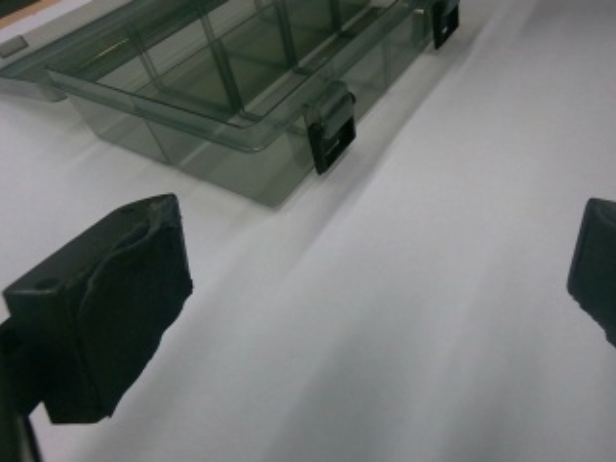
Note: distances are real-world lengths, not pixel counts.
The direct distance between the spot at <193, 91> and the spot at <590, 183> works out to twenty-one centimetres.
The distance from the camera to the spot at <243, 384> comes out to thirteen centimetres.
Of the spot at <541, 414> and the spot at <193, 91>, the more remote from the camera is the spot at <193, 91>.
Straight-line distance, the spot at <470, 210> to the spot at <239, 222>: nine centimetres.
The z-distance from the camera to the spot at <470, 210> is sixteen centimetres.
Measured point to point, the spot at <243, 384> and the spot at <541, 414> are nine centimetres apart.
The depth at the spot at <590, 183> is sixteen centimetres.
